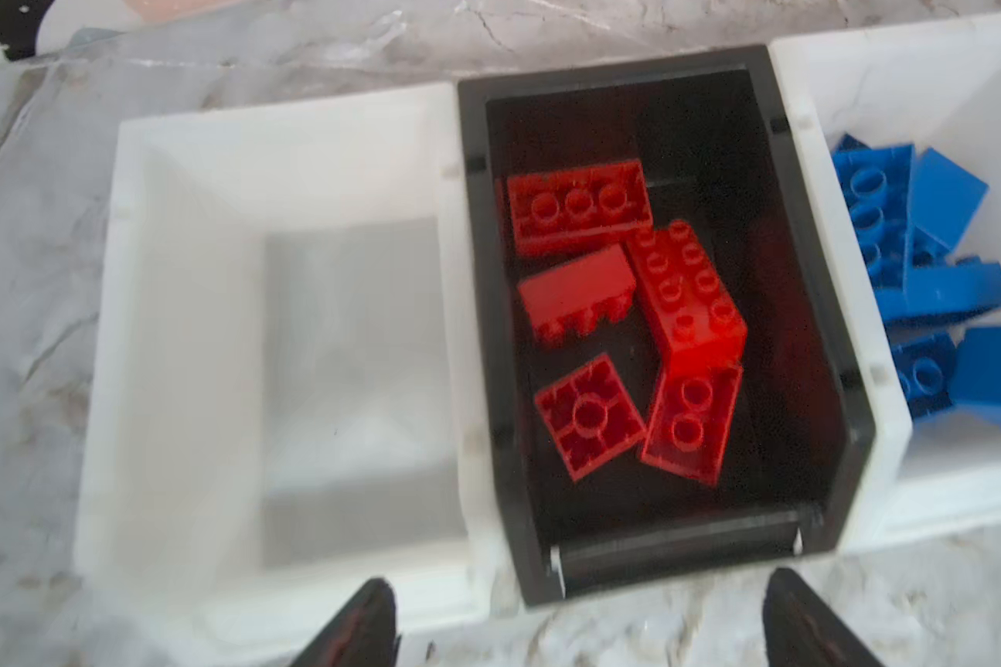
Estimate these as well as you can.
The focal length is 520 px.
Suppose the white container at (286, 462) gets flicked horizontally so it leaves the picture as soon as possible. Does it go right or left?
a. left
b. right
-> a.
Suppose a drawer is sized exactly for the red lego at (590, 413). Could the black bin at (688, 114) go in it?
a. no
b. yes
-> a.
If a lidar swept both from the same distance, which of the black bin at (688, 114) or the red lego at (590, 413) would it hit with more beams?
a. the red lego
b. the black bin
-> b.
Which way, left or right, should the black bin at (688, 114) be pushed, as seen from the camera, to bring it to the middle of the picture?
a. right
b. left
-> b.
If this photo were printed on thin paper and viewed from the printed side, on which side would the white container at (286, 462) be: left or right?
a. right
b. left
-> b.
